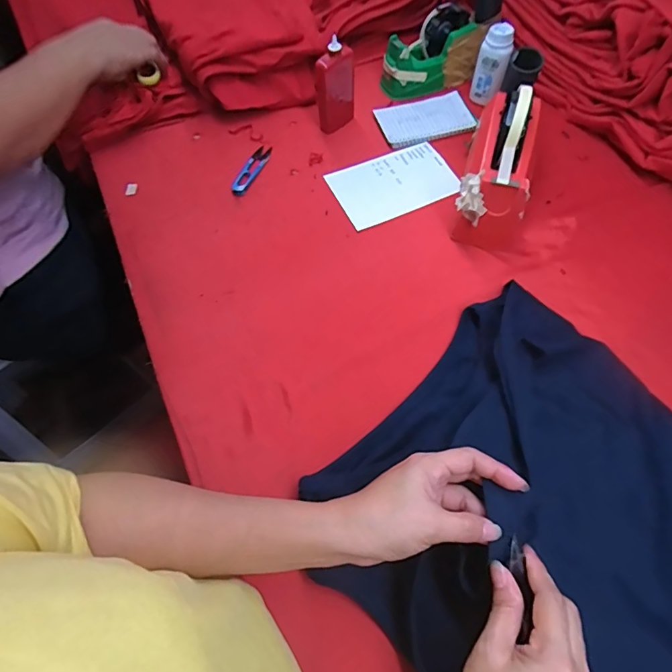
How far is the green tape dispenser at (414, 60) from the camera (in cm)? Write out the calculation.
Edge pixels: (381, 89), (482, 26)
Actual size ≈ 18.2 cm
Size in the image = √((482 − 381)² + (89 − 26)²) = 119 px
Focal length ≈ 440 px
Distance = focal length × actual size ÷ size in the image = 440 × 18.2 ÷ 119 = 67.3 cm
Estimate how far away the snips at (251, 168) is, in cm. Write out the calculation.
Edge pixels: (270, 147), (235, 195)
Actual size ≈ 8.5 cm
Size in the image = √((270 − 235)² + (195 − 147)²) = 59 px
Distance = focal length × actual size ÷ size in the image = 440 × 8.5 ÷ 59 = 63.4 cm
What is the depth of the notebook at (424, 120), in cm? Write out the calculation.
Edge pixels: (381, 131), (469, 110)
Actual size ≈ 13.6 cm
Size in the image = √((469 − 381)² + (131 − 110)²) = 90 px
Distance = focal length × actual size ÷ size in the image = 440 × 13.6 ÷ 90 = 66.5 cm
